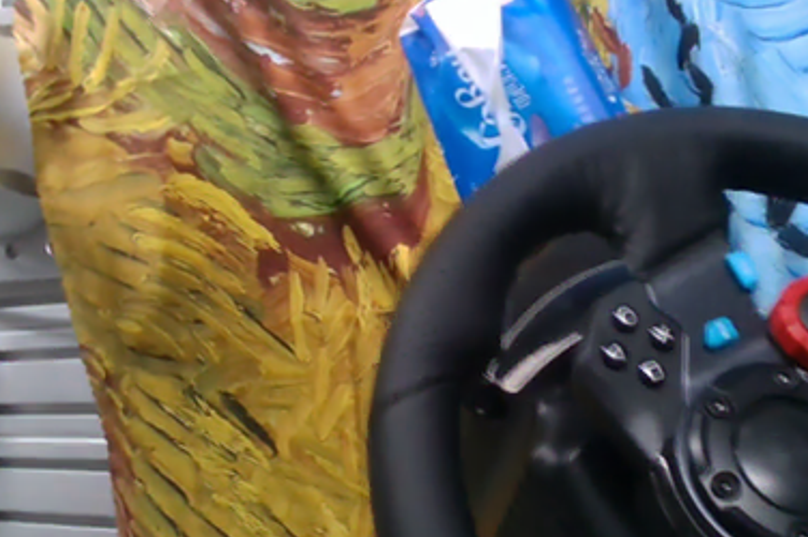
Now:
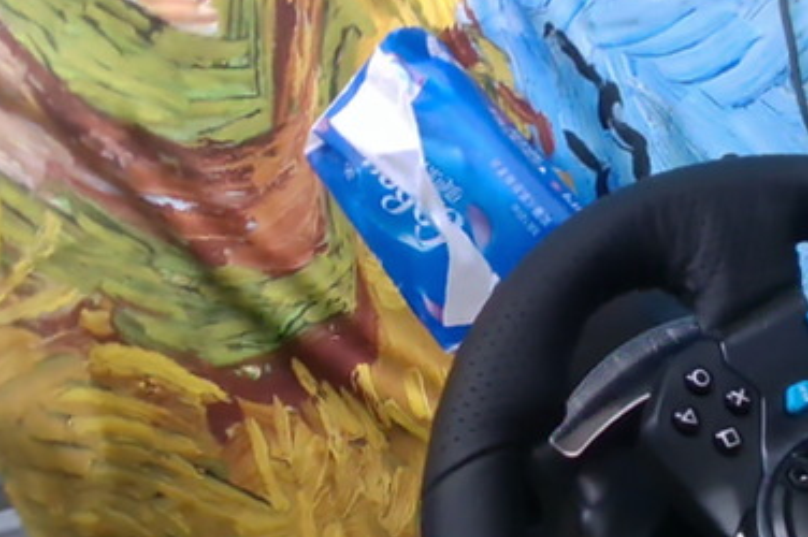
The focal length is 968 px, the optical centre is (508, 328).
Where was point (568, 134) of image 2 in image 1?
[645, 69]
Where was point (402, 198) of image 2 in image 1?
[475, 94]
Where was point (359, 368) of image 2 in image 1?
[400, 248]
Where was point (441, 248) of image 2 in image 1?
[498, 148]
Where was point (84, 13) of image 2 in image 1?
out of view
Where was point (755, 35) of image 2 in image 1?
out of view
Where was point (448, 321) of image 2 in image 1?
hidden
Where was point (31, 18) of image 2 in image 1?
out of view
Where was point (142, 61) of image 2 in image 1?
out of view
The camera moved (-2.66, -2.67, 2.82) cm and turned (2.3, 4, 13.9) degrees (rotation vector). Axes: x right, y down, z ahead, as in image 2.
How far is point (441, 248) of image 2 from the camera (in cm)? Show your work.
Same point in image 1: (498, 148)
Lens distortion: small
Without the rotation = (498, 148) rotated by (-2.3, -4, -13.9) degrees = (393, 203)
Shift in x = 393 - 441 = -48 px
Pixels from centre = 393 - 508 = -115 px
Depth = (focal length * move right - pixels from centre * move ahead) / shift = (968 * (-2.66) - (-115) * 2.82) / (-48) = (-2574.88 - (-324.3)) / (-48) = -2250.58 / (-48) = 46.9 cm
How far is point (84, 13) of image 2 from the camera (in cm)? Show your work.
Same point in image 1: out of view, so can't triangulate
Depth: about 57.4 cm
